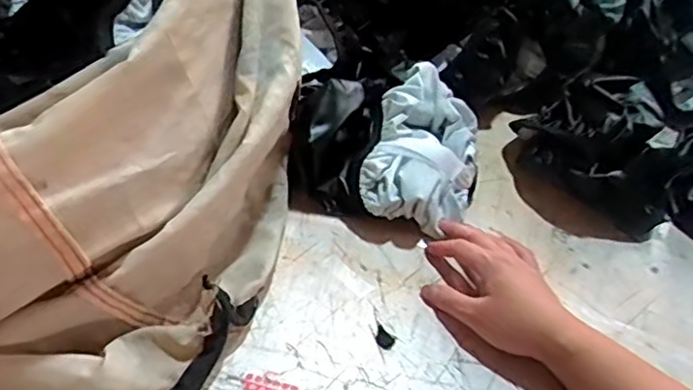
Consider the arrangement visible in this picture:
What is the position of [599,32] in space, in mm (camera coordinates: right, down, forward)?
(313, -202, 792)

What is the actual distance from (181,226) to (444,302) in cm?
23.5

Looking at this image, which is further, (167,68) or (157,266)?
(157,266)

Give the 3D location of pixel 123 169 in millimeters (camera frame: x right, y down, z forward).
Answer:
(-157, -18, 449)

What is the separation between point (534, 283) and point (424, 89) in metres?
0.24

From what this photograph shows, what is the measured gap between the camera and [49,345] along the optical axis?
0.49 meters

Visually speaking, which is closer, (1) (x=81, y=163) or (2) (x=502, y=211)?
(1) (x=81, y=163)

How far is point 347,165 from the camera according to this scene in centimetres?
65.1

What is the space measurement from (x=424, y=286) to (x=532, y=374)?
0.405ft

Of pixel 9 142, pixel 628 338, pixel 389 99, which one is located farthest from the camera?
pixel 389 99

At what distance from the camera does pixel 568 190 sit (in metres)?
0.65

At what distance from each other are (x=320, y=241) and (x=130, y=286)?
20.1 centimetres

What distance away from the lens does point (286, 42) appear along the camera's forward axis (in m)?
0.59

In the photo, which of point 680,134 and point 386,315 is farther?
point 680,134

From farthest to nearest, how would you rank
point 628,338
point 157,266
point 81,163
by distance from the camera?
point 628,338
point 157,266
point 81,163

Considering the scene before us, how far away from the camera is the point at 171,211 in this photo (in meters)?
0.50

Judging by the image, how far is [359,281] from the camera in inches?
23.59

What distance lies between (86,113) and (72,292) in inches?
5.58

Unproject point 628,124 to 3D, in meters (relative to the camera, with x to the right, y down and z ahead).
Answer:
(0.282, -0.070, 0.640)

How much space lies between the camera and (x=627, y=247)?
64.7cm

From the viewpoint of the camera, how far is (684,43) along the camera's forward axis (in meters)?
0.81

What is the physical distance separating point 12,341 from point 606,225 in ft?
1.78

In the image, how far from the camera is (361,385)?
0.52 meters
